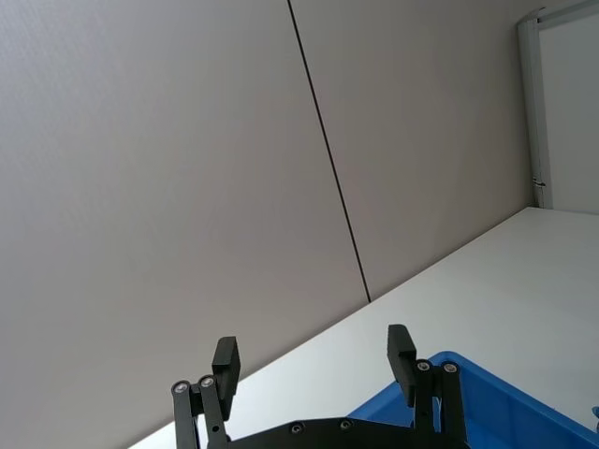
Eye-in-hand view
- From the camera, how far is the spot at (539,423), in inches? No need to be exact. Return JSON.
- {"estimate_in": 11}
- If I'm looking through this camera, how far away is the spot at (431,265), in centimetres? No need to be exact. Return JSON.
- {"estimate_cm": 67}
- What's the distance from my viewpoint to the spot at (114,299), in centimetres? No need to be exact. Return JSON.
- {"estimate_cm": 43}
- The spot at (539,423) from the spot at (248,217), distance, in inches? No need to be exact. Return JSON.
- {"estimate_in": 15}
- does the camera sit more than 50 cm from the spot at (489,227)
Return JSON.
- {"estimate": true}
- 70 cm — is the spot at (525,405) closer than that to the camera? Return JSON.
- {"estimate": true}
